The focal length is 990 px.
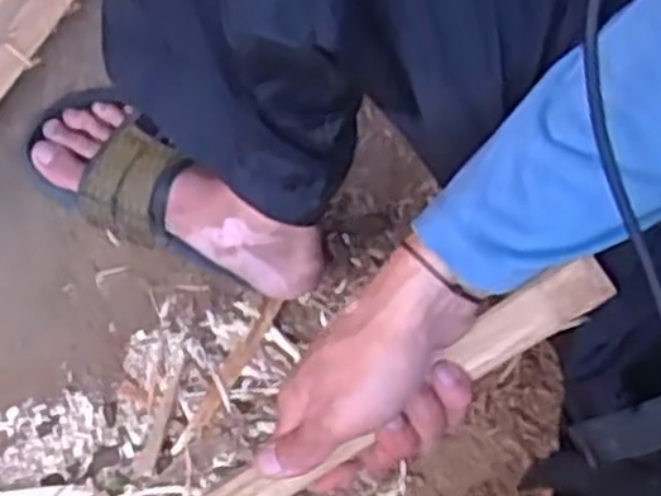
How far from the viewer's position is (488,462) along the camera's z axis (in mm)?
822

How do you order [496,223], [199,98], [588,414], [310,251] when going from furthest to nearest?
[310,251] > [199,98] > [588,414] > [496,223]

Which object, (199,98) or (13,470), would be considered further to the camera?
(13,470)

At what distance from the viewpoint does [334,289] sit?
0.879 meters

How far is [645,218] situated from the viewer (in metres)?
0.492

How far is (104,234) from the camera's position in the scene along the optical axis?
2.652ft

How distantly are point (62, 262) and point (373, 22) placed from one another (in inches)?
15.21

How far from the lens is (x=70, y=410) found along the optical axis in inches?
32.26

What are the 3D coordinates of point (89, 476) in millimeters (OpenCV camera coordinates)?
(-205, 194, 817)

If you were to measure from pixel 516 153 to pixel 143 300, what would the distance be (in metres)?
0.452

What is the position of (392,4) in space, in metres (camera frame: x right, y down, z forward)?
(0.031, -0.125, 0.526)

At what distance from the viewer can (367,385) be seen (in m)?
0.472

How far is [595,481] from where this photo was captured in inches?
20.72

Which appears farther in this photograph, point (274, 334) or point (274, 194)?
point (274, 334)

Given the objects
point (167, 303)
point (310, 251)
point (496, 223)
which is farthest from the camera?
point (167, 303)

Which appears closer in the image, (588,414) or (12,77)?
(588,414)

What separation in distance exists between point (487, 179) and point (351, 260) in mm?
415

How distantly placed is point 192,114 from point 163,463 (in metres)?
0.310

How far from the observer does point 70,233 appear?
80.5 centimetres

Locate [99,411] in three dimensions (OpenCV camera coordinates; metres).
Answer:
(-0.198, 0.140, 0.827)

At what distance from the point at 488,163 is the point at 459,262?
47 millimetres

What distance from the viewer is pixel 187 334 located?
2.787ft

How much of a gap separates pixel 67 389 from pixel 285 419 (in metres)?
0.369
